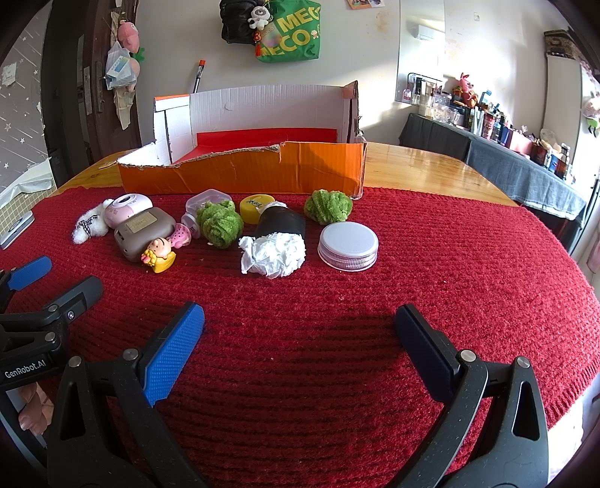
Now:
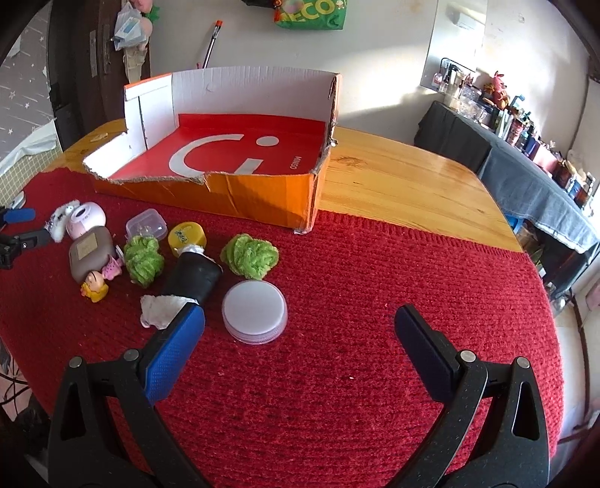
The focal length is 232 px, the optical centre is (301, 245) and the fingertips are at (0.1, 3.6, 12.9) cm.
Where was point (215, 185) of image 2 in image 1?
[286, 154]
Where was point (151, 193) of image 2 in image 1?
[209, 177]
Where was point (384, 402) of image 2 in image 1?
[475, 297]
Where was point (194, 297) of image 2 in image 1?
[298, 233]
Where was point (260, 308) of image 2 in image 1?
[357, 236]
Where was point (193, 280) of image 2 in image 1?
[290, 223]
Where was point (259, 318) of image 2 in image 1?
[360, 243]
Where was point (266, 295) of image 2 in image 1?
[357, 228]
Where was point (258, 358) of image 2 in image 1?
[368, 280]
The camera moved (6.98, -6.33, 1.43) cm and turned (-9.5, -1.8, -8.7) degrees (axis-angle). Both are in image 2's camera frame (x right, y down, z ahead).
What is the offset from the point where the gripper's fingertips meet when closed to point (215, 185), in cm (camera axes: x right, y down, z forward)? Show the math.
Match in image 1: (286, 154)
Lens distortion: small
Corrected for the turn = (286, 154) rotated by (9.5, 1.8, 8.7) degrees = (311, 105)
Shift in x = 311 - 215 = 96 px
Pixels from centre = 311 - 301 = 10 px
Depth = (focal length * move right - pixels from centre * move ahead) / shift = (232 * 6.98 - 10 * 1.43) / 96 = (1619.36 - 14.3) / 96 = 1605.06 / 96 = 16.7 cm
Right of the camera ~ -6.7 cm
Down from the camera ~ -4.6 cm
From the fingertips = (right, down, depth) - fingertips = (-6.7, -4.6, 16.7) - (0.1, 3.6, 12.9) = (-6.8, -8.2, 3.8) cm
Would the fingertips close on that exact spot? no
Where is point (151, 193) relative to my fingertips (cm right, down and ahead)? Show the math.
Match in image 1: (209, 177)
Lens distortion: too large to triangulate
Depth by eye ~ 19.0 cm
Right of the camera ~ -14.7 cm
Down from the camera ~ -5.1 cm
From the fingertips = (right, down, depth) - fingertips = (-14.7, -5.1, 19.0) - (0.1, 3.6, 12.9) = (-14.8, -8.7, 6.1) cm
Would the fingertips close on that exact spot? no
